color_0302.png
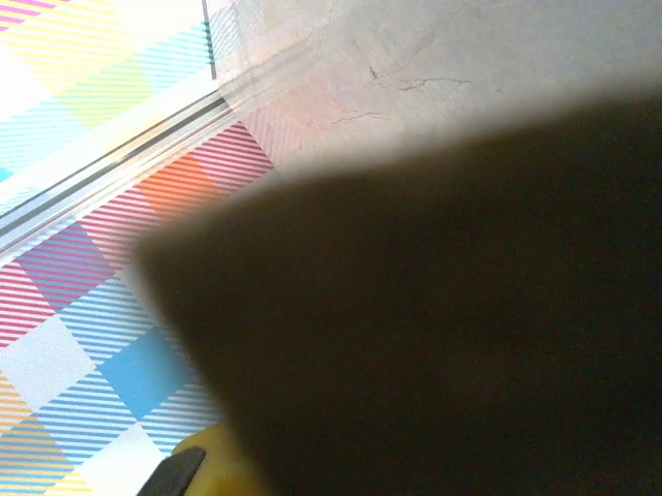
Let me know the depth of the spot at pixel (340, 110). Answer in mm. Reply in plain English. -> The scene depth at the spot at pixel (340, 110) is 294 mm.
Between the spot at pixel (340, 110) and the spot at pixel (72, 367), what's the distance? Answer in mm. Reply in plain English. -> distance from the spot at pixel (340, 110) to the spot at pixel (72, 367) is roughly 475 mm
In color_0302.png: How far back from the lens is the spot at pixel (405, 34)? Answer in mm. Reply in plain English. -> The estimated depth of the spot at pixel (405, 34) from the camera is 195 mm.
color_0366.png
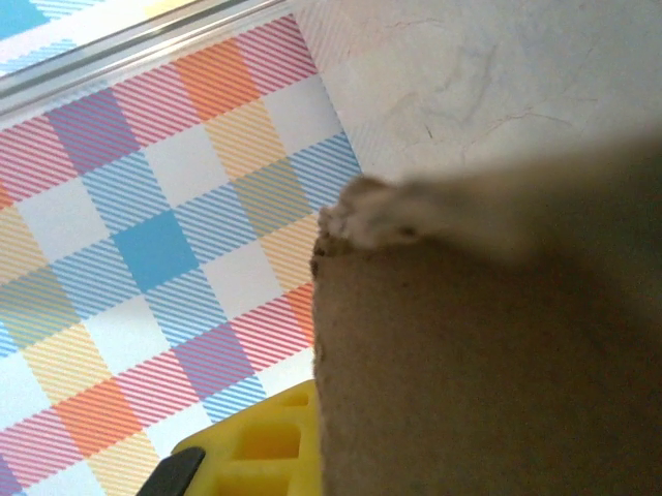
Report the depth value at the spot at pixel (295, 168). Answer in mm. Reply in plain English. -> The distance from the camera to the spot at pixel (295, 168) comes out to 572 mm.
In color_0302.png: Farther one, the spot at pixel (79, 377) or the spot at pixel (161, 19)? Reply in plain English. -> Ranking the spot at pixel (79, 377) and the spot at pixel (161, 19) by depth, the farther comes out as the spot at pixel (79, 377).
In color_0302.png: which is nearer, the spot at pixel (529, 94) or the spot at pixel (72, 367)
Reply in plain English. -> Depth-wise, of the spot at pixel (529, 94) and the spot at pixel (72, 367), the nearer is the spot at pixel (529, 94).
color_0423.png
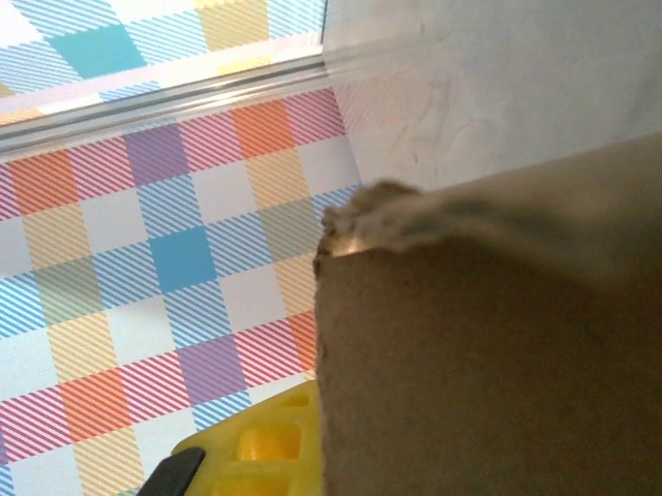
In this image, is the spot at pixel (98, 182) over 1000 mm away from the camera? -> No.
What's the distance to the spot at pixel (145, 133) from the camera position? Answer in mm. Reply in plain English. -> The depth of the spot at pixel (145, 133) is 648 mm.
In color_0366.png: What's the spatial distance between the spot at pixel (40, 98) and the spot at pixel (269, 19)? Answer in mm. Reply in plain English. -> The direct distance between the spot at pixel (40, 98) and the spot at pixel (269, 19) works out to 308 mm.
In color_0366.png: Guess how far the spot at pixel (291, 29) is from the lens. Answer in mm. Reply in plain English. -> The scene depth at the spot at pixel (291, 29) is 555 mm.
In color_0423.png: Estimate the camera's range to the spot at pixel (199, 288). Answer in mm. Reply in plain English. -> The spot at pixel (199, 288) appears at a camera distance of 628 mm.
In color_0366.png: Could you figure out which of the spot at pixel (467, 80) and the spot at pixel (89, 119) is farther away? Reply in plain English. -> Of the spot at pixel (467, 80) and the spot at pixel (89, 119), the one with the larger depth is the spot at pixel (89, 119).
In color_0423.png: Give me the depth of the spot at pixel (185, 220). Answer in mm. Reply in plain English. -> From the look of it, the spot at pixel (185, 220) is 638 mm from the camera.
